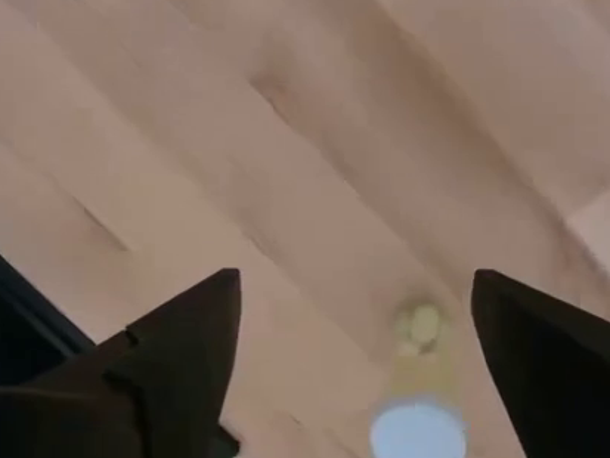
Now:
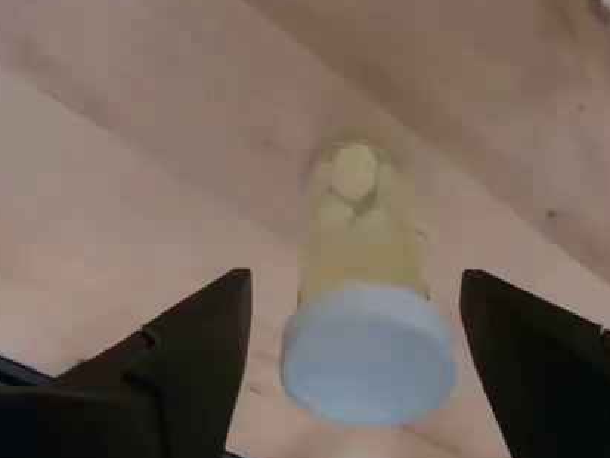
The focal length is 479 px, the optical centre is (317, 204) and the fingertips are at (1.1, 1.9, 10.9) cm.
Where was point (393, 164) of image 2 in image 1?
[451, 325]
